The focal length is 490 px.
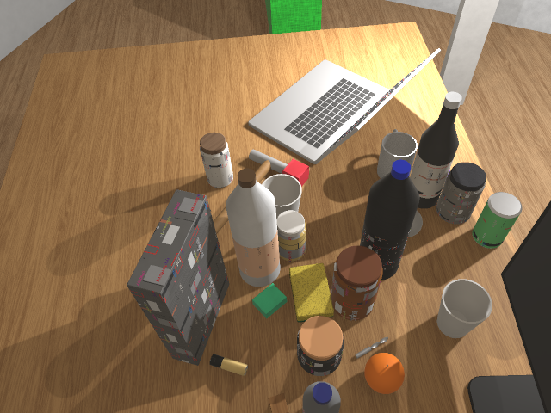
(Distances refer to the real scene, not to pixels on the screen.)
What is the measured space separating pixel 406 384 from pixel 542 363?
234 mm

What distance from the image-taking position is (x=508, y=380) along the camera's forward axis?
87.4 centimetres

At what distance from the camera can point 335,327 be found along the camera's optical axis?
861mm

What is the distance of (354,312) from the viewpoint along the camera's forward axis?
0.931 m

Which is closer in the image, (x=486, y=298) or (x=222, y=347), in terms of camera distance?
(x=486, y=298)

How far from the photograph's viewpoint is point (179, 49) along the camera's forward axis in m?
1.527

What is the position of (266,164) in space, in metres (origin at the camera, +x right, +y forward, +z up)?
(-0.022, 1.190, 0.102)

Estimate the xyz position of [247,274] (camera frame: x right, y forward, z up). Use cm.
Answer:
(-5.7, 99.1, -14.0)

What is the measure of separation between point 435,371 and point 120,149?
0.922 meters

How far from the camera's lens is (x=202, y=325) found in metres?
0.902

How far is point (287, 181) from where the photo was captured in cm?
106.4

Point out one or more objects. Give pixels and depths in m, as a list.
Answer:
- bottle (321, 398): 0.734 m
- cup (462, 306): 0.947 m
- sponge (311, 292): 0.979 m
- jar (216, 159): 1.098 m

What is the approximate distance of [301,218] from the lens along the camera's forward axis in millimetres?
987

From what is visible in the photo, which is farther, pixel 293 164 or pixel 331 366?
pixel 293 164

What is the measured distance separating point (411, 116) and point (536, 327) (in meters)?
0.686

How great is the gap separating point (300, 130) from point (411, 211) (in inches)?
20.29

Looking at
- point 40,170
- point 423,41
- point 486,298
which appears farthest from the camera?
point 423,41

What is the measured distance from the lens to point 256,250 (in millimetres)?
904
